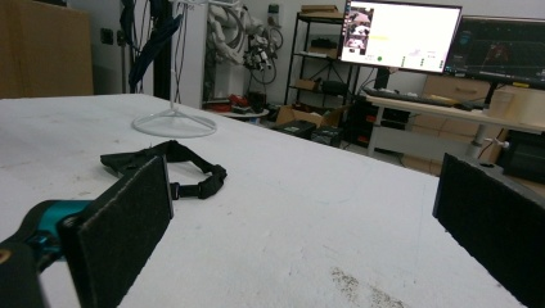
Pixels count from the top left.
Please tell me the depth of pixel (x=454, y=135) as seen from the camera. around 2.23 m
Estimate how far pixel (x=459, y=14) lies from pixel (x=217, y=45) in the physical scene. around 2.06 m
Range to pixel (x=284, y=94)? around 3.50 m
Tell me the distance from the viewpoint to pixel (x=459, y=14). around 1.45 m
What's the length of the vector from pixel (x=455, y=23) to pixel (x=454, y=135)? around 1.06 m
Need depth of pixel (x=455, y=23) from the camera. around 1.46 m
How far is pixel (x=142, y=208) from pixel (x=203, y=250)? around 0.13 m
